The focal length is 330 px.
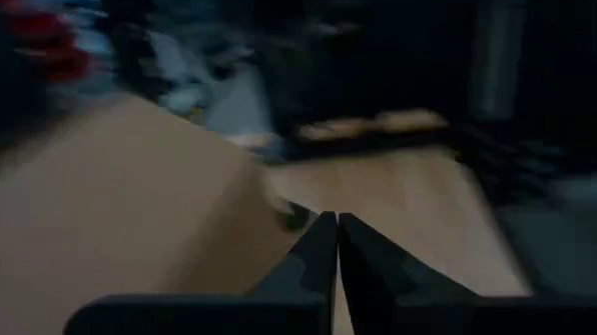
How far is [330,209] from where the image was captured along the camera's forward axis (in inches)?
24.41

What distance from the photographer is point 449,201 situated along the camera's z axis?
1.875 feet

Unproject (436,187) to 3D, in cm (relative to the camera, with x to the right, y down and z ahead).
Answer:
(26.2, 3.8, 60.9)

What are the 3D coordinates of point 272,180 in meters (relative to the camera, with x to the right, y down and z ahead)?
(-0.058, 0.029, 0.740)

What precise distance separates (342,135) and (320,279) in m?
0.735

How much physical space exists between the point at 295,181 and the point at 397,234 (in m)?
0.261

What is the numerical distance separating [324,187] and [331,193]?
2.6 centimetres

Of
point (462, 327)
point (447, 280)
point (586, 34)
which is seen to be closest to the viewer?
point (462, 327)

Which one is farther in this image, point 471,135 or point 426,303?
point 471,135

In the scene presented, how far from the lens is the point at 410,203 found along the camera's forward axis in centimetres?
58.8

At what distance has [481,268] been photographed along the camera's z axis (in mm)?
452

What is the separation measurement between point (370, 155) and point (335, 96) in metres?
0.157

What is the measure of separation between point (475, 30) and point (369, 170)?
345 millimetres

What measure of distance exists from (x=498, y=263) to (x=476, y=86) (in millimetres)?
387

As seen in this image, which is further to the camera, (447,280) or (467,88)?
(467,88)

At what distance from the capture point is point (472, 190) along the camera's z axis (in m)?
0.584

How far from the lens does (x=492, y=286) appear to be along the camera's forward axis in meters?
0.426

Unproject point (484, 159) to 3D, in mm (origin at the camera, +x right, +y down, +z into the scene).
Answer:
(424, -18, 727)

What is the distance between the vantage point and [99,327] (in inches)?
1.38

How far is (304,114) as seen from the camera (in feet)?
2.513

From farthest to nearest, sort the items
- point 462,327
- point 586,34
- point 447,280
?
point 586,34 > point 447,280 > point 462,327

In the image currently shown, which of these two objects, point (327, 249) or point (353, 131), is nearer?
point (327, 249)

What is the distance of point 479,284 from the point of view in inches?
17.05
